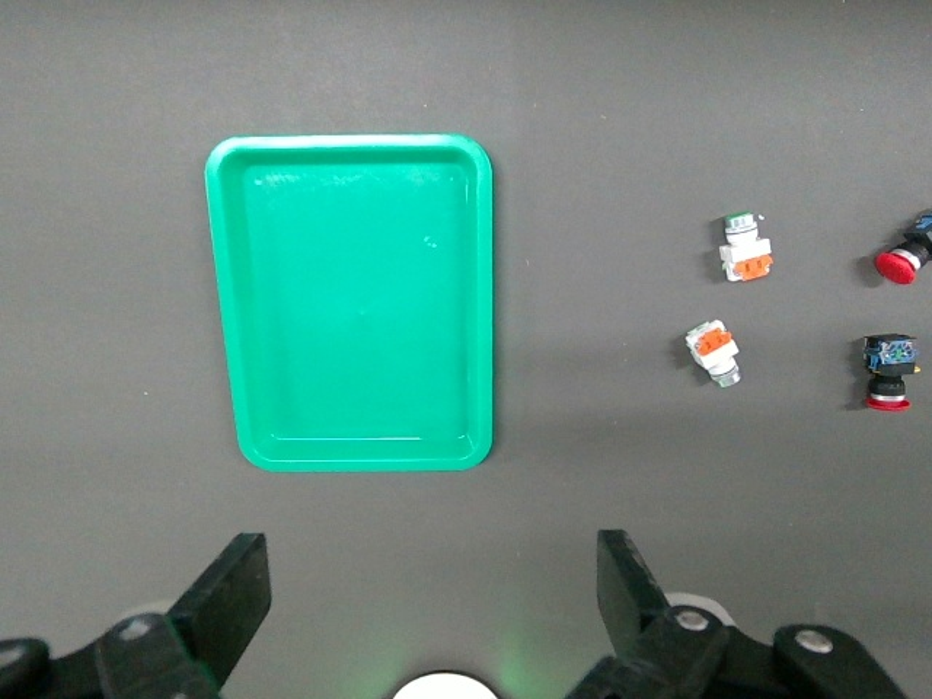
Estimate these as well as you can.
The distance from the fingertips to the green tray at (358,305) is 43.9 cm.
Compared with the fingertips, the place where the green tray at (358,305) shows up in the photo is higher.
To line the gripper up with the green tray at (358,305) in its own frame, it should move 10.4 cm to the left and 7.7 cm up.
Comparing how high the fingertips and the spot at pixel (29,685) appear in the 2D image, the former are higher.
